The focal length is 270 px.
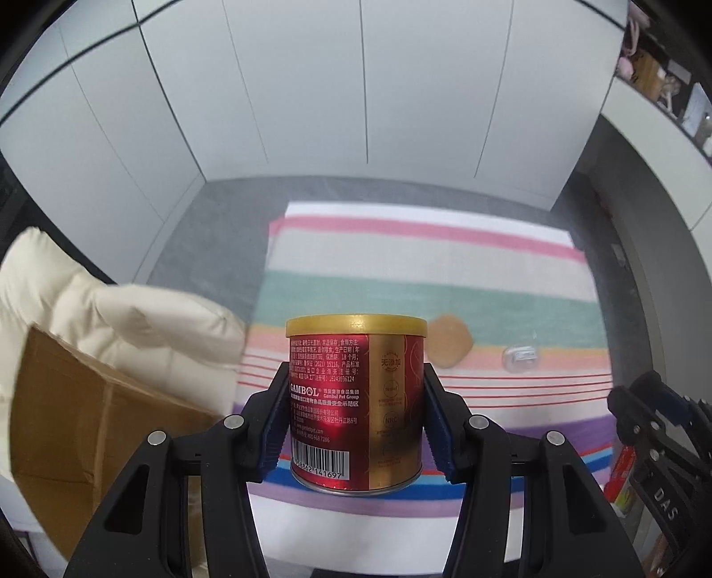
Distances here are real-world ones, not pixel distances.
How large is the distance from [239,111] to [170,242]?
0.679m

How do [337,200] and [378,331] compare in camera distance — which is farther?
[337,200]

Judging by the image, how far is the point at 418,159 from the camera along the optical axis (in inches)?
39.53

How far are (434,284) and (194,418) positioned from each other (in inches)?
14.11

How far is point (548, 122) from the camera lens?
662mm

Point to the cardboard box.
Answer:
(89, 422)

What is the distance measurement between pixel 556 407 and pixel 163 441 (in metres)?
0.409

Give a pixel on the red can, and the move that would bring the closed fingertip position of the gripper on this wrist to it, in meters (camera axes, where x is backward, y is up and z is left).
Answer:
(356, 400), offset (0.048, 0.003, -0.001)

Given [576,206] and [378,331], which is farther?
[576,206]

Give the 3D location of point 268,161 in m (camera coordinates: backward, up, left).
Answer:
(-1.120, 0.655, 0.405)

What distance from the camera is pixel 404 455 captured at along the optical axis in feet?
0.278

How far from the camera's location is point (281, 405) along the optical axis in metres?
0.091

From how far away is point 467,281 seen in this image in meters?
0.369

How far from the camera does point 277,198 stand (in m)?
1.122

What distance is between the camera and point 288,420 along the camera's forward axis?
98mm

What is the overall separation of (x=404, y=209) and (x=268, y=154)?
957mm

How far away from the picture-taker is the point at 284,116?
35.28 inches

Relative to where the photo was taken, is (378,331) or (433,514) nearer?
(378,331)

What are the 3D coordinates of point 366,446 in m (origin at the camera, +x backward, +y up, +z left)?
(-0.080, -0.047, -0.004)
